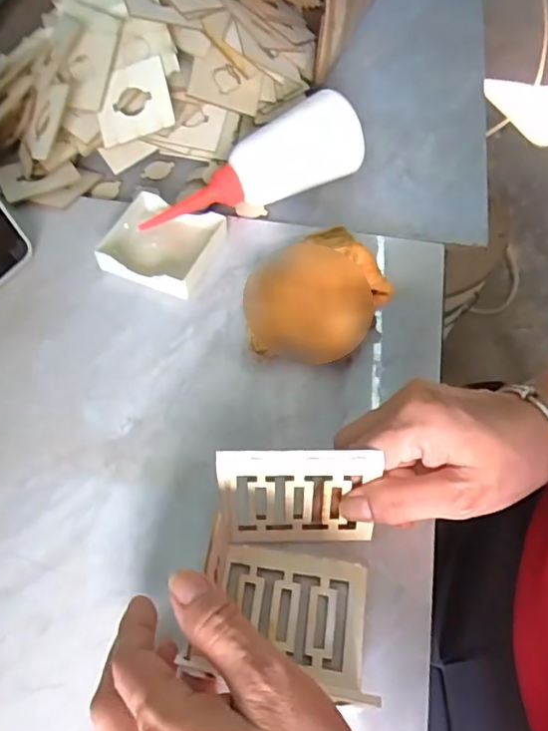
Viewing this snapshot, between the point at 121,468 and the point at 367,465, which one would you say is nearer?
the point at 367,465

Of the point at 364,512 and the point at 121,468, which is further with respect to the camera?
the point at 121,468

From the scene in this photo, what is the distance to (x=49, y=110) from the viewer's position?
46.3cm

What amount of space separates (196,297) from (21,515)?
0.181m

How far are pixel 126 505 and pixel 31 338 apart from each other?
14.5 centimetres

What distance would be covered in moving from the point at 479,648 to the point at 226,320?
9.66 inches

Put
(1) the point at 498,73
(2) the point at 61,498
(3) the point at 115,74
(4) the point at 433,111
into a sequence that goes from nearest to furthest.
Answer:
(2) the point at 61,498 < (3) the point at 115,74 < (4) the point at 433,111 < (1) the point at 498,73

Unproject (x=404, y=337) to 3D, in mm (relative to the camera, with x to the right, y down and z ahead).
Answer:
(87, -19, 388)

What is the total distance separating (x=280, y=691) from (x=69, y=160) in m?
0.445

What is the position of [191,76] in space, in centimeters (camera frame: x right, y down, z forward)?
(-7.0, -24.6, 48.5)

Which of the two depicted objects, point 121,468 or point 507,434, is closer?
point 507,434

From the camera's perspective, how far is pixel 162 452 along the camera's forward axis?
0.347 m

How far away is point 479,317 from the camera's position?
125.4 cm

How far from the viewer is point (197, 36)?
487 millimetres

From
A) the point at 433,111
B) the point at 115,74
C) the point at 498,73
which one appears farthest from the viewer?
the point at 498,73

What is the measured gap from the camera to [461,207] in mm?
454

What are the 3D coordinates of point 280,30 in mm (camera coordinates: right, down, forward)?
(5, -295, 504)

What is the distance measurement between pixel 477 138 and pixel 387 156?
82 mm

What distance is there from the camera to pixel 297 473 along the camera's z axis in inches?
11.22

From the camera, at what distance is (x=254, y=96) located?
50.0 cm

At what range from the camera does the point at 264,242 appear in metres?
0.452

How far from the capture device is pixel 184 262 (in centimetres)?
42.7

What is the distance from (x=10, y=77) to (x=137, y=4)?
4.91 inches
